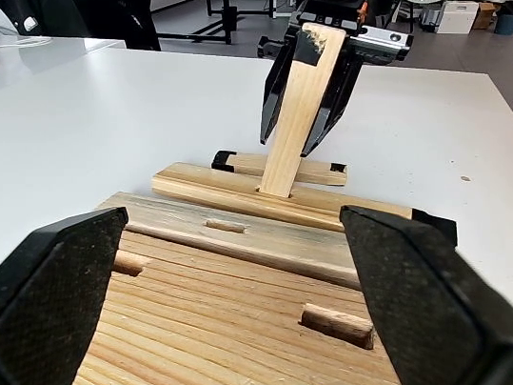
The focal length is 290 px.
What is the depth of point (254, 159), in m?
0.28
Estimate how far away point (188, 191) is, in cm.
24.5
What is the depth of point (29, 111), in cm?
43.0
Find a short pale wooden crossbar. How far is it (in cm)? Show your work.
Location: (292, 119)
Edges: (267, 193), (325, 27)
Span in the image = √((325 - 267)² + (193 - 27)²) = 176 px
Real span ≈ 11.8 cm
Distance = focal length · real span / span in the image = 290 · 11.8 / 176 = 19.4 cm
